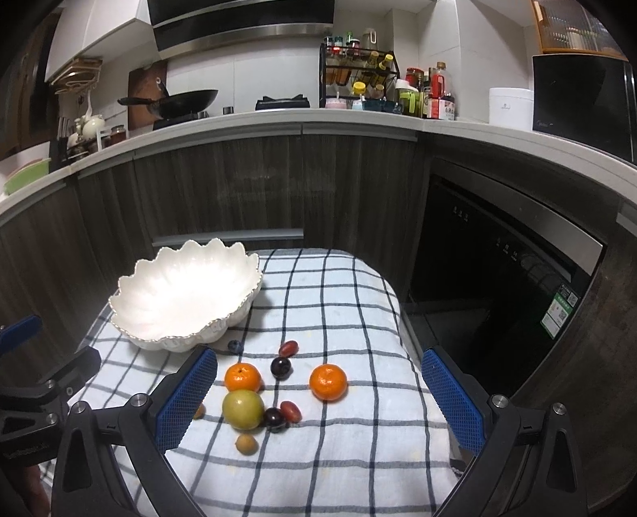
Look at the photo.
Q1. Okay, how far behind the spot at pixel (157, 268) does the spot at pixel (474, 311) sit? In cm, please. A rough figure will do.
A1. 7

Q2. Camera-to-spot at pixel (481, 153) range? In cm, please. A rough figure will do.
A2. 44

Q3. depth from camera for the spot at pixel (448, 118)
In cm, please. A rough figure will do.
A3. 67

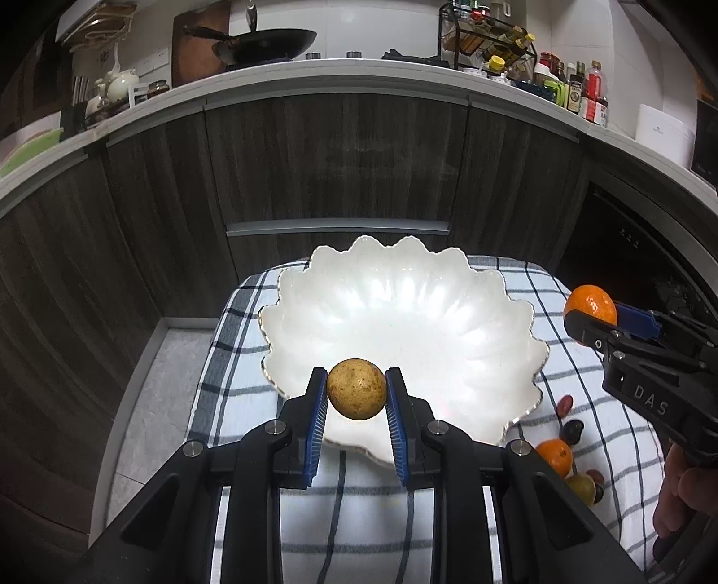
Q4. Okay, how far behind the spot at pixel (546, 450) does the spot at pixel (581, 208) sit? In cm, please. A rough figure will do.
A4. 37

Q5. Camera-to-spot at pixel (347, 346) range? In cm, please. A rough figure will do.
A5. 30

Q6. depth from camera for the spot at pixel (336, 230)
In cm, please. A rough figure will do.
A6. 66

